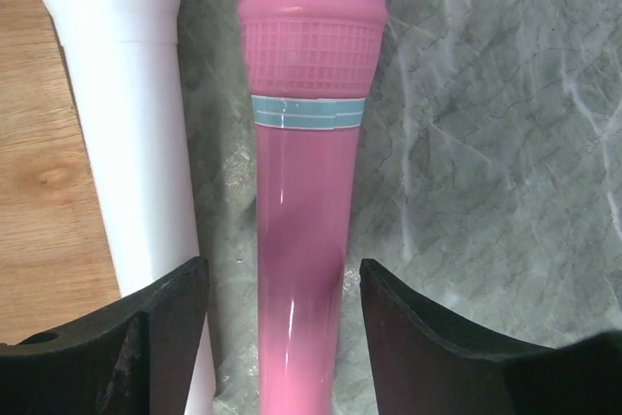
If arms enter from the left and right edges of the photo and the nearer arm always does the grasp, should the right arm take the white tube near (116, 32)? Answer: No.
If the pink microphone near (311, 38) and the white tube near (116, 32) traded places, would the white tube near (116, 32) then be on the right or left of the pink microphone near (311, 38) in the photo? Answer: Right.
